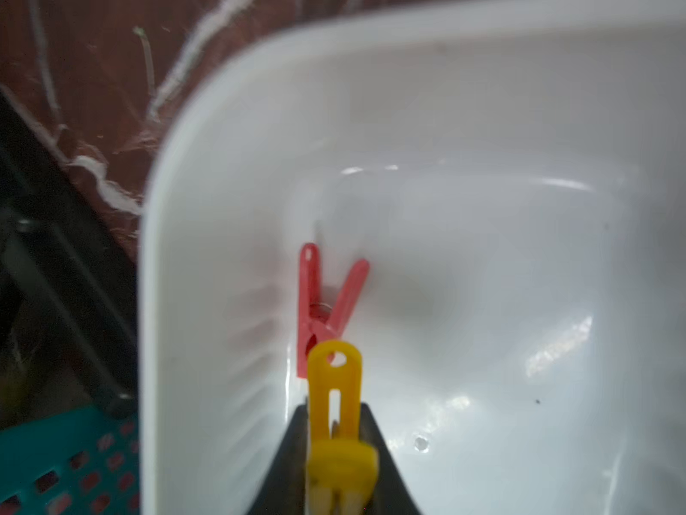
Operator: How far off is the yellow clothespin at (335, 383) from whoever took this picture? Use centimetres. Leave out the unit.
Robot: 7.9
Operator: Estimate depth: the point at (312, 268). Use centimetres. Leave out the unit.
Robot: 12.6
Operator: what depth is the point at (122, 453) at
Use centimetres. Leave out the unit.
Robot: 15.4
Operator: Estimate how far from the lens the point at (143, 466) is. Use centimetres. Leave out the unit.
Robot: 9.1
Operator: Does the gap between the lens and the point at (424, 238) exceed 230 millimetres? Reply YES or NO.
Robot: NO.
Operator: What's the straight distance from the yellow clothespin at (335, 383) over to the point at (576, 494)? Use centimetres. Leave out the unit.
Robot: 10.0
